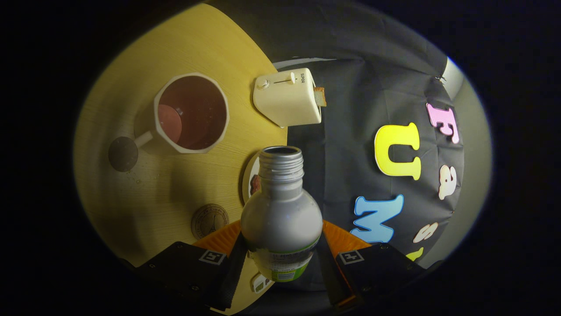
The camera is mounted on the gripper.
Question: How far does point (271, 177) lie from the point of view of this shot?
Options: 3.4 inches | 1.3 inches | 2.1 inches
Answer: 3.4 inches

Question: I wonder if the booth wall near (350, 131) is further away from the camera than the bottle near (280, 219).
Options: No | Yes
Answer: Yes

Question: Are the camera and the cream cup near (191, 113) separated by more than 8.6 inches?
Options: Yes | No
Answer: No

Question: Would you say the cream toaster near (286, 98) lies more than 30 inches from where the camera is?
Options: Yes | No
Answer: No

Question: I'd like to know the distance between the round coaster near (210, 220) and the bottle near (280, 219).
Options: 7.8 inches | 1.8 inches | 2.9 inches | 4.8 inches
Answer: 7.8 inches

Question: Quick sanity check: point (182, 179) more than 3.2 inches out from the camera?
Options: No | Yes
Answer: Yes

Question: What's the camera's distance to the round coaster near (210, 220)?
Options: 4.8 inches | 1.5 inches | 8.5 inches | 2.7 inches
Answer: 8.5 inches

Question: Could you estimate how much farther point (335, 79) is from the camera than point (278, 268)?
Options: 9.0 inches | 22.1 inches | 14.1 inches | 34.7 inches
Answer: 22.1 inches

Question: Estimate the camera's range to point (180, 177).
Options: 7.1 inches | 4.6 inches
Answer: 7.1 inches

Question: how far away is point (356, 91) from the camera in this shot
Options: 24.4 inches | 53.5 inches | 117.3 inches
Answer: 24.4 inches

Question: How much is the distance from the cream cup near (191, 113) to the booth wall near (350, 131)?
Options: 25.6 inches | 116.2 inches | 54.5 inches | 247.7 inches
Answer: 25.6 inches

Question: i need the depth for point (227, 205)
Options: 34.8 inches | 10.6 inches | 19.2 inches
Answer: 10.6 inches

